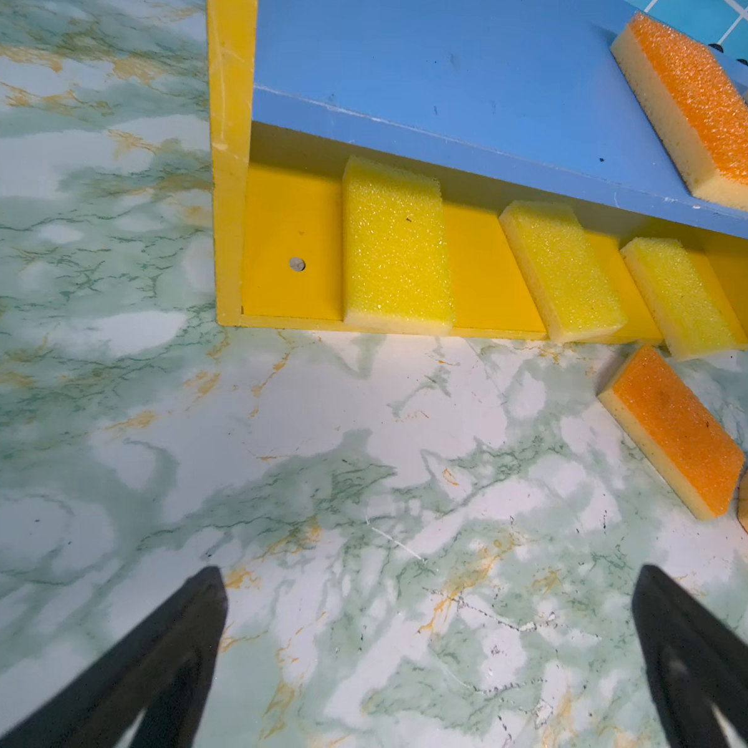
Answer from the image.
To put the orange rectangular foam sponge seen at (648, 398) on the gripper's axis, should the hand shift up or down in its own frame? Move the gripper down.
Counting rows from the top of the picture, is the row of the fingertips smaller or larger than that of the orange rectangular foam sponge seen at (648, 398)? The row number is larger for the fingertips.
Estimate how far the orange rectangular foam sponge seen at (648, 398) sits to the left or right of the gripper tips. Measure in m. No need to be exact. 0.18 m to the right, approximately.
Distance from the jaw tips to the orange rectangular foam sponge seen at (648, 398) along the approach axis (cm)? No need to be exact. About 22 cm along the axis.
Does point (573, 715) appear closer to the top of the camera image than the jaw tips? No.
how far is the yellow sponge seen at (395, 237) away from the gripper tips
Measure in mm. Roughly 218 mm.
